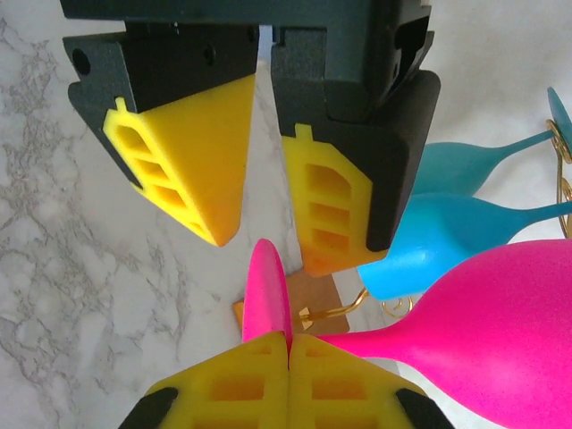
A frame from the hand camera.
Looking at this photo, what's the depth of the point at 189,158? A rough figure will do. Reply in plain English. The range from the camera to the point at 189,158 is 106 mm.
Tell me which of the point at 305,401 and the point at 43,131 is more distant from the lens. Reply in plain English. Of the point at 305,401 and the point at 43,131, the one with the larger depth is the point at 43,131.
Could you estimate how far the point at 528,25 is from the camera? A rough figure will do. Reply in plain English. The camera's distance to the point at 528,25 comes out to 563 mm.
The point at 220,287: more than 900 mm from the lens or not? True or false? False
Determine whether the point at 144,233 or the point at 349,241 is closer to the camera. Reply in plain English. Of the point at 144,233 and the point at 349,241, the shallower in depth is the point at 349,241.
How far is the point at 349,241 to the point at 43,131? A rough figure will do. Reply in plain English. Measured in 3D, the distance from the point at 349,241 to the point at 43,131 is 300 mm.
